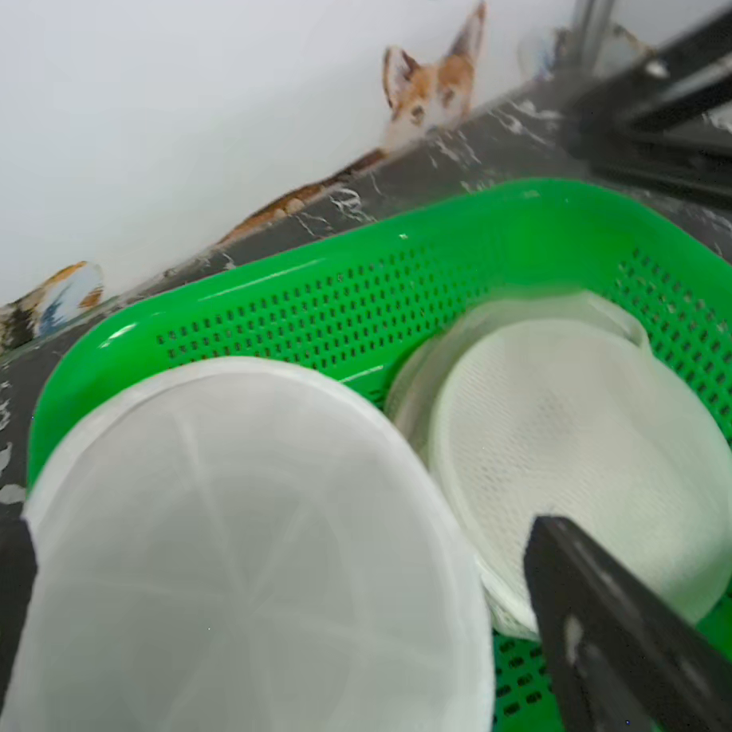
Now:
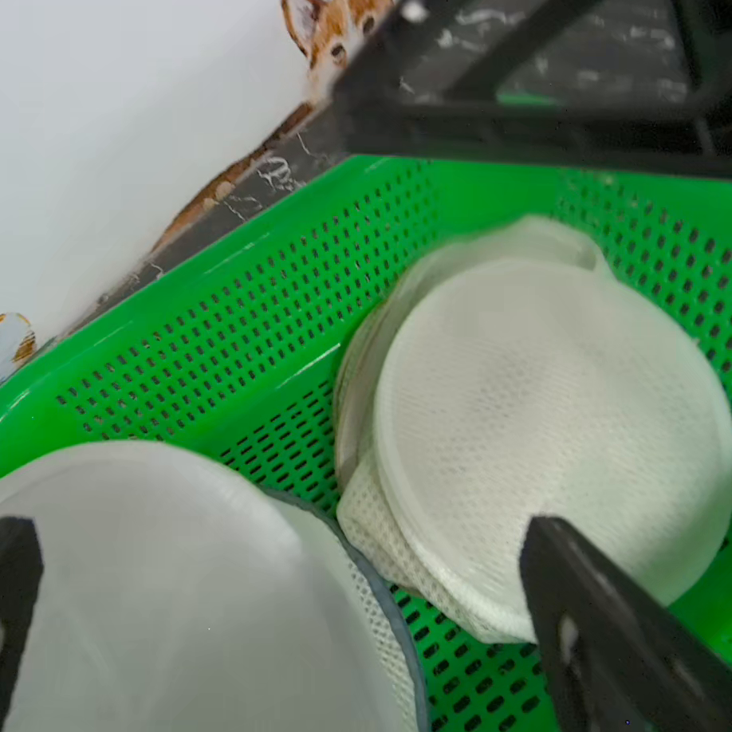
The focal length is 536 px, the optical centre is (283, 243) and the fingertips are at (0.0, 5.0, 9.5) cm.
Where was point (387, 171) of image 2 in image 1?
[468, 221]
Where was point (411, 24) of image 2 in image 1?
[653, 77]
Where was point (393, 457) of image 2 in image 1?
[447, 457]
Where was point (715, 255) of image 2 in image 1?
out of view
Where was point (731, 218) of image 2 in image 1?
out of view
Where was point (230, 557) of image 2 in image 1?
[358, 466]
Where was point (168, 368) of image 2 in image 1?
[239, 344]
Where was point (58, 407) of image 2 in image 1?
[155, 346]
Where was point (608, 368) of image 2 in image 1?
[642, 430]
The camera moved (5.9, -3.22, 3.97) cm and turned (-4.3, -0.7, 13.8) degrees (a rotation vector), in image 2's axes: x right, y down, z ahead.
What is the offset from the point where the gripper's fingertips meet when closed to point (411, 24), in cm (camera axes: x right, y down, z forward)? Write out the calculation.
Same point in image 1: (653, 77)
Lens distortion: small
With the camera's turn undone = (653, 77) rotated by (4.3, 0.7, -13.8) degrees = (618, -58)
Shift in x = 618 - 411 = 207 px
Pixels from centre = 618 - 283 = 335 px
Depth = (focal length · move right - pixels from centre · move ahead) / shift = (536 · 5.9 - 335 · 3.97) / 207 = (3162.4 - 1329.95) / 207 = 1832.45 / 207 = 8.9 cm
Right of the camera ≈ 2.1 cm
Down from the camera ≈ -3.4 cm
Offset = (right, down, depth) - fingertips = (2.1, -3.4, 8.9) - (0.0, 5.0, 9.5) = (2.1, -8.4, -0.6) cm
Is that point where the fingertips would close? no
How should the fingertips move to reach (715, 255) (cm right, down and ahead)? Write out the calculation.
Same point in image 1: out of view, so can't triangulate
Depth ≈ 24.4 cm
Right of the camera = (x - centre x) · depth / focal length = (715 - 283) · 24.4 / 536 = 19.7 cm
Down from the camera = (y - centre y) · depth / focal length = (255 - 243) · 24.4 / 536 = 0.5 cm
Offset = (right, down, depth) - fingertips = (19.7, 0.5, 24.4) - (0.0, 5.0, 9.5) = (19.7, -4.5, 14.9) cm
Is that point where the fingertips would close? no
